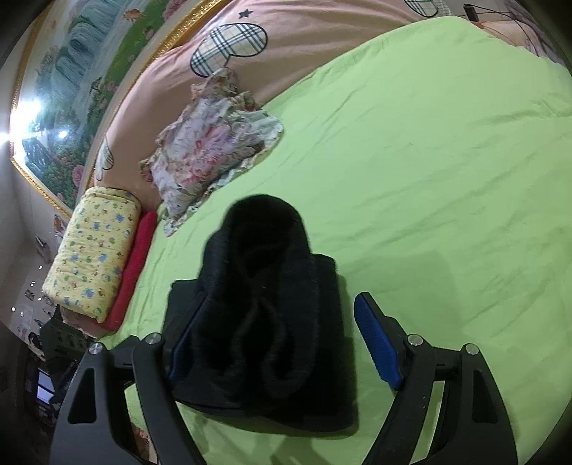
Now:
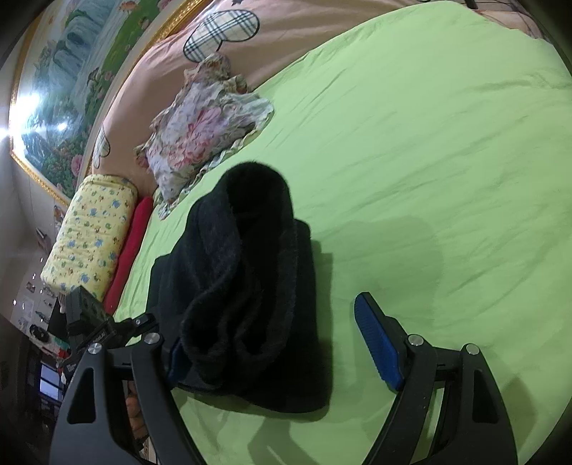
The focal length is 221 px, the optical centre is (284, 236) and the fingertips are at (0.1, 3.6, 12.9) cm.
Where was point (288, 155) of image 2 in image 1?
[302, 179]
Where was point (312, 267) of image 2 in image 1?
[338, 301]
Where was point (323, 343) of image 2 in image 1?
[346, 371]
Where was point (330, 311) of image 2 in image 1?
[352, 340]
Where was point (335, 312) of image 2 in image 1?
[358, 342]
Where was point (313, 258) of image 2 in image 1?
[339, 293]
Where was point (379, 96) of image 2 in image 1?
[394, 124]
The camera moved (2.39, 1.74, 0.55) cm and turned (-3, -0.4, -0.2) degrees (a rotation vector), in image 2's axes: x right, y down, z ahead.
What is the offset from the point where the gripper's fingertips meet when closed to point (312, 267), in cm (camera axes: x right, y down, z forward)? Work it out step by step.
Same point in image 1: (338, 301)
Lens distortion: too large to triangulate
Depth ≈ 14.1 cm
Right of the camera = (x - centre x) × depth / focal length = (312 - 284) × 14.1 / 221 = 1.8 cm
Down from the camera = (y - centre y) × depth / focal length = (267 - 236) × 14.1 / 221 = 2.0 cm
From the fingertips = (right, down, depth) - fingertips = (1.8, 2.0, 14.1) - (0.1, 3.6, 12.9) = (1.7, -1.6, 1.2) cm
Between the fingers? no
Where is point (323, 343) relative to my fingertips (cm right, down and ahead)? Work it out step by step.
Same point in image 1: (346, 371)
Lens distortion: too large to triangulate
Depth ≈ 11.6 cm
Right of the camera ≈ 2.2 cm
Down from the camera ≈ 6.2 cm
From the fingertips = (right, down, depth) - fingertips = (2.2, 6.2, 11.6) - (0.1, 3.6, 12.9) = (2.1, 2.6, -1.3) cm
Between the fingers? no
